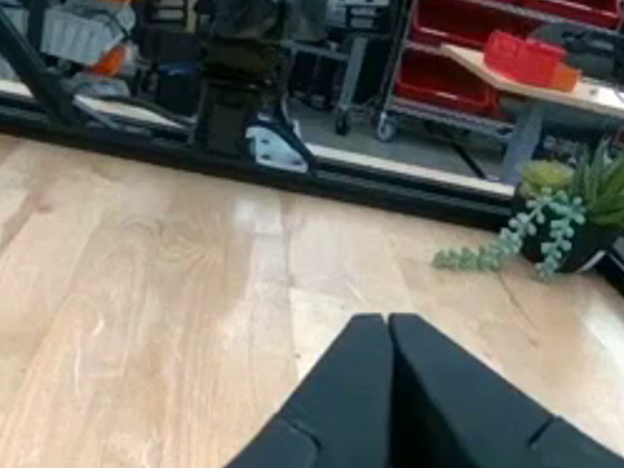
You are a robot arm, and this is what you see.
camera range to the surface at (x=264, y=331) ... 0.49 meters
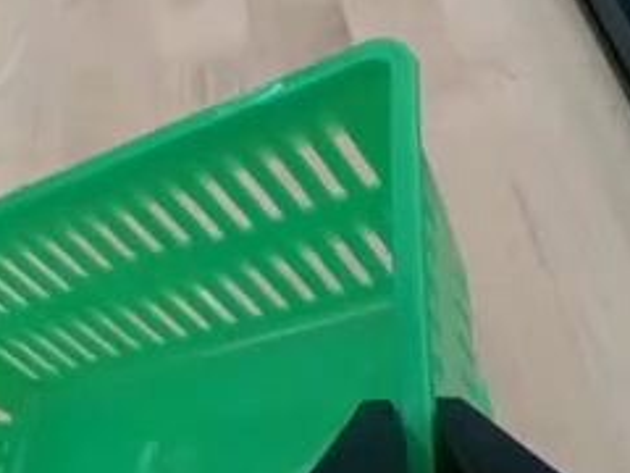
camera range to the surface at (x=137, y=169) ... 0.18 meters
